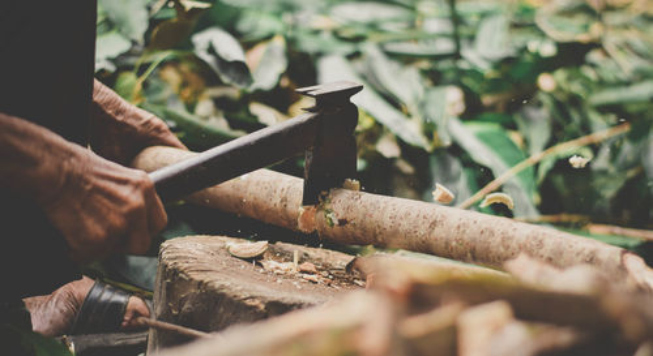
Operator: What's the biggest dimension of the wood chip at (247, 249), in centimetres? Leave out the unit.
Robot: 4.0
